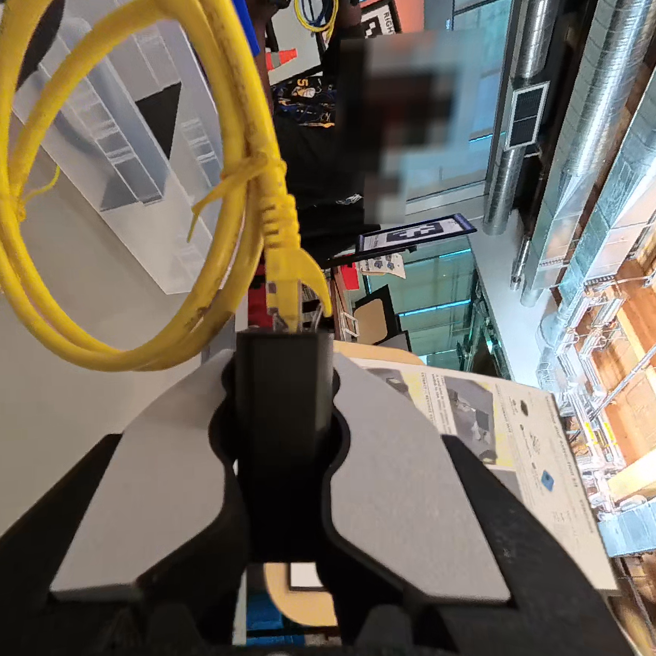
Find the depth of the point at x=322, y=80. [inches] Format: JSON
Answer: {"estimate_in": 57.9}
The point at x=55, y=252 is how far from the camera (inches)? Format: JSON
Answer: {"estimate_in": 13.6}
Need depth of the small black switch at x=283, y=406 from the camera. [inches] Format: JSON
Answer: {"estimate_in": 3.5}
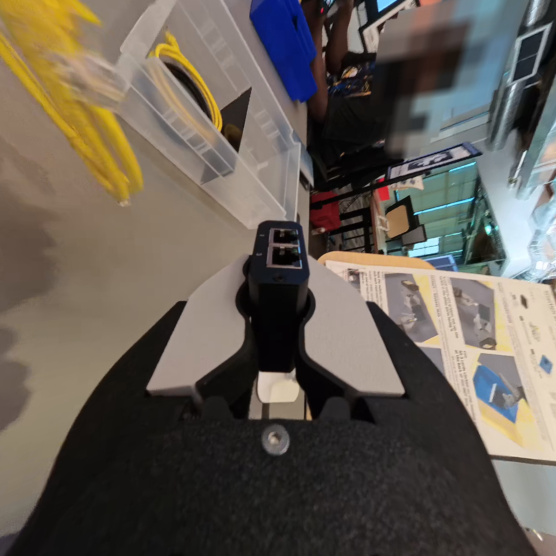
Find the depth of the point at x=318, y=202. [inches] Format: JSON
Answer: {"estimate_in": 47.8}
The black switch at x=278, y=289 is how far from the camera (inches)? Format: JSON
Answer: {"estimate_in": 3.1}
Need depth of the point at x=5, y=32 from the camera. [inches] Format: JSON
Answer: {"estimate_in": 6.2}
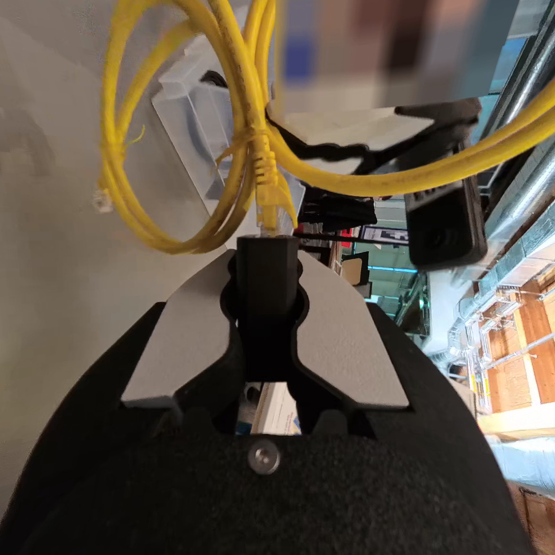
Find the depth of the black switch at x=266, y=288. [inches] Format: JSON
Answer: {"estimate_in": 3.5}
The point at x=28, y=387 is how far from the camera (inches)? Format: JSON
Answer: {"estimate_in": 7.4}
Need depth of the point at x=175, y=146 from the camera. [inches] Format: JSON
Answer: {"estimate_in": 12.0}
